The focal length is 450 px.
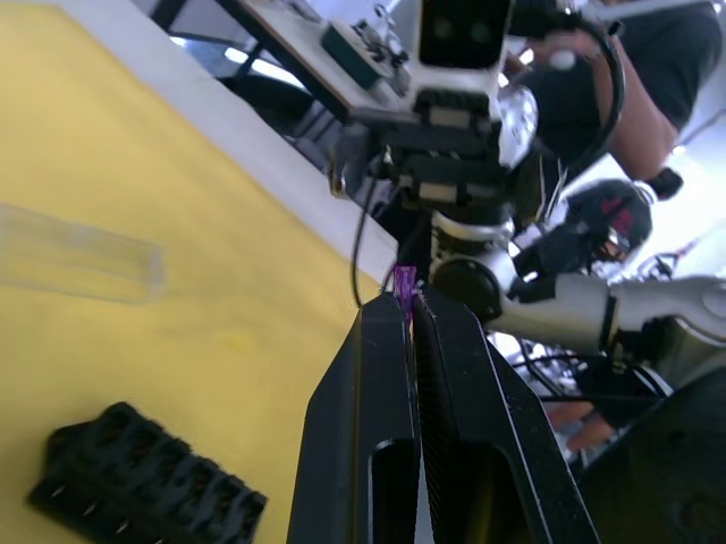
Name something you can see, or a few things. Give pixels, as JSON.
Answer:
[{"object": "clear cover", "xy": [77, 254]}]

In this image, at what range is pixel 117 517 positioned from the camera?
0.547 feet

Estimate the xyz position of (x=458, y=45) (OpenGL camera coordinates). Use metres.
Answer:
(0.045, 0.105, -0.209)

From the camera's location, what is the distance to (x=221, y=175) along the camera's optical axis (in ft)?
1.487

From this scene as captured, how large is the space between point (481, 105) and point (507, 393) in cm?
18.3

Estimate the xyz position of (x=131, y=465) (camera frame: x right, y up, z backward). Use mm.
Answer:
(-90, -76, -171)

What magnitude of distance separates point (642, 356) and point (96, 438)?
345 mm

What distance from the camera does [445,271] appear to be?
0.350 metres

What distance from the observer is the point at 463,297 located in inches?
13.87

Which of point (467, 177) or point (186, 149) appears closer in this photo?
point (467, 177)

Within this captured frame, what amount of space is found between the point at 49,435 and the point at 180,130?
346 mm

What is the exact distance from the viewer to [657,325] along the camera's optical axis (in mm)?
314

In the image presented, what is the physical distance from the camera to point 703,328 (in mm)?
289

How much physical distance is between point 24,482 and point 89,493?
0.027 m

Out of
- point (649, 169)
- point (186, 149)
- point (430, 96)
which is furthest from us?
point (649, 169)

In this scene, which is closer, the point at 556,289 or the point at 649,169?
the point at 556,289

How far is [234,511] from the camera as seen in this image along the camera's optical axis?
18.7 centimetres

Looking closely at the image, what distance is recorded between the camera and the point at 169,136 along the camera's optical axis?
432mm
